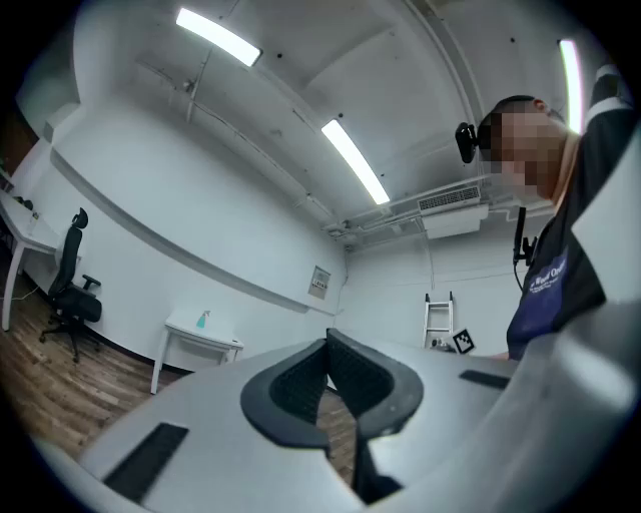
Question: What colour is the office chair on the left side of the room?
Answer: The office chair is black.

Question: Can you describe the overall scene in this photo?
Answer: A fisheye view shows a white-walled room with a wood-look floor, bright ceiling lights, an office chair and light-coloured tables. A person in a dark top stands on the right, and a ladder leans near the far wall. The dark jaws of a gripper are in the foreground.

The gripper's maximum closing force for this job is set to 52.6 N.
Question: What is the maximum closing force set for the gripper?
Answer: 52.6 N

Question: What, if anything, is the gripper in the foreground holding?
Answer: The gripper does not appear to be holding anything.

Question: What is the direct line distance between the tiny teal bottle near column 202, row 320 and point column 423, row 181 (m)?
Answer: The distance from the tiny teal bottle near column 202, row 320 to point column 423, row 181 is 3.50 meters.

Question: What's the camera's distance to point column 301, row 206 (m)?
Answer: The estimated depth of point column 301, row 206 from the camera is 2.83 meters.

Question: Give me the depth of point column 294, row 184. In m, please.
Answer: Point column 294, row 184 sits 2.38 meters from the camera.

